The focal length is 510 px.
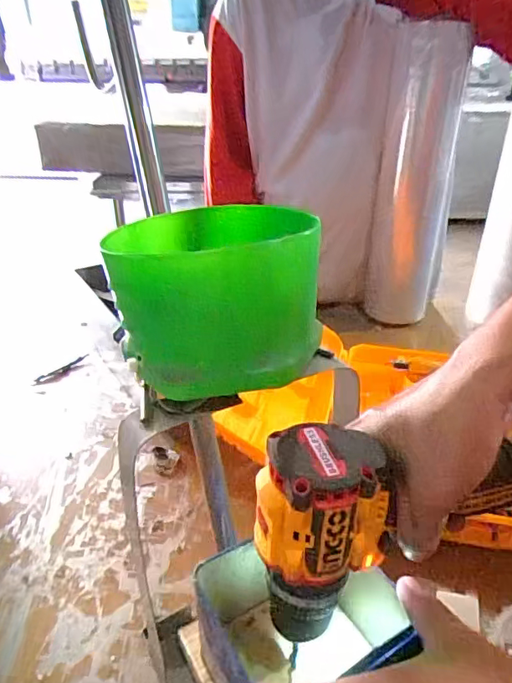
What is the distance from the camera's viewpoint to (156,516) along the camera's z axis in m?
0.602

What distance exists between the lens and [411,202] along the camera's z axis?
3.019 ft

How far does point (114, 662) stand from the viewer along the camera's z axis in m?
0.459

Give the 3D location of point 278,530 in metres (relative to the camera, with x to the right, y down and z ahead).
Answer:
(0.012, 0.101, 0.274)

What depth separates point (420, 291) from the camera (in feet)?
3.292

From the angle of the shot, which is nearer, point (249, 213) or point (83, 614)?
point (249, 213)

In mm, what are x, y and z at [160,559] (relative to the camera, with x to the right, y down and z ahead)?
(-104, 236, 554)

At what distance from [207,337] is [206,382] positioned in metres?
0.024

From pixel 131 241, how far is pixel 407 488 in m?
0.206

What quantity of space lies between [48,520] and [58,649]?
0.160 metres

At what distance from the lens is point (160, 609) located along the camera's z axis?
500 mm

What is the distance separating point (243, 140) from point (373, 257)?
1.096 ft

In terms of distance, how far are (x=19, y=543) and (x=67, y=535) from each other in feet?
0.171

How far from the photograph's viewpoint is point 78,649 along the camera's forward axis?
1.539ft

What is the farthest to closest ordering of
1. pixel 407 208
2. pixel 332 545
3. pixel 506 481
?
1. pixel 407 208
2. pixel 506 481
3. pixel 332 545

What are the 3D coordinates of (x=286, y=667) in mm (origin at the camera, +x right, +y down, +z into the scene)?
(22, 237, 372)

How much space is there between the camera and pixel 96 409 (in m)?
0.781

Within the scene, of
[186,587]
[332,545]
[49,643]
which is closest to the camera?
[332,545]

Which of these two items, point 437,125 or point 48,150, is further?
point 48,150

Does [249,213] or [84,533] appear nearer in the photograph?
[249,213]

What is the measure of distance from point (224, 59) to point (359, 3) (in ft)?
0.898

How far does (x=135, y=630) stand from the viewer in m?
0.481

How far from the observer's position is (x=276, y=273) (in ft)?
0.871
